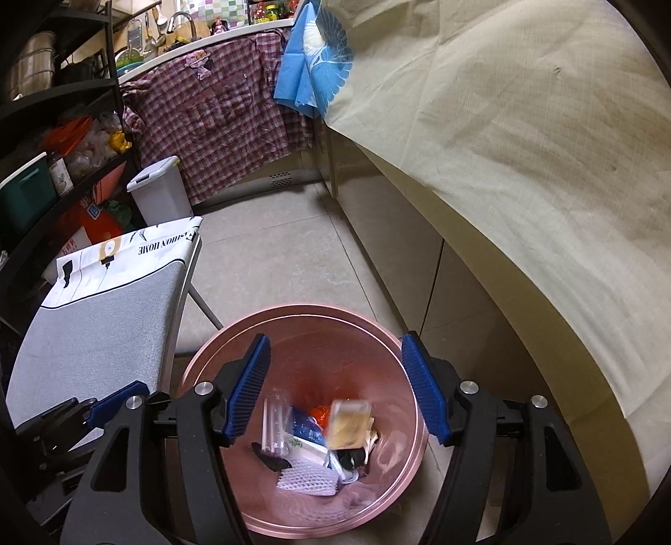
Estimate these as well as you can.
Operator: Which lies at a shorter distance from the camera: the pink bin seen at <390, 348> or the small white lidded bin seen at <162, 189>?
Robot: That would be the pink bin.
Operator: Which is nearer to us in this shot, the spot at pixel <386, 409> or the tiled floor seen at <273, 247>?
Robot: Looks like the spot at pixel <386, 409>.
Operator: I want to know how far the cream cloth seen at <524, 147> is from the camera.
Robot: It's about 7.5 centimetres away.
Operator: Using depth, how far is the checked shirt seen at <218, 118> from the small white lidded bin seen at <162, 189>?
Robot: 37.6 centimetres
Operator: 200 centimetres: is the checked shirt seen at <218, 118> farther than that from the camera? Reply YES or NO.
Robot: NO
Operator: How far from the camera would you say the blurred yellowish packet seen at <350, 424> is?
Robot: 31.3 centimetres or so.
Operator: Report the depth value at the spot at pixel <479, 246>.
Robot: Somewhere near 11.8 centimetres.
